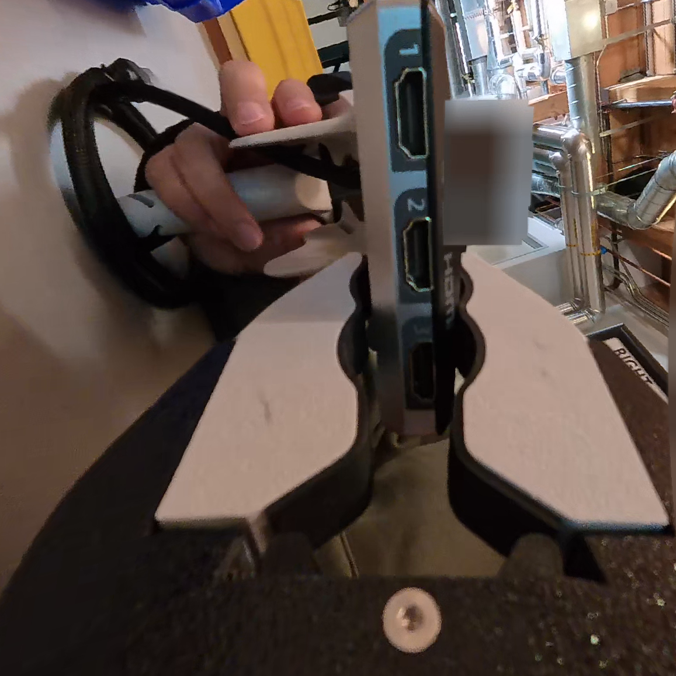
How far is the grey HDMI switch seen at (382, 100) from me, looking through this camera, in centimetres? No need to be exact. It's roughly 8 centimetres from the lens.
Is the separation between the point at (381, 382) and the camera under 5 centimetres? No
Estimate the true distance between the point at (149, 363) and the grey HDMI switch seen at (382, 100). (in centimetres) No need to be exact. That's roughly 19 centimetres.
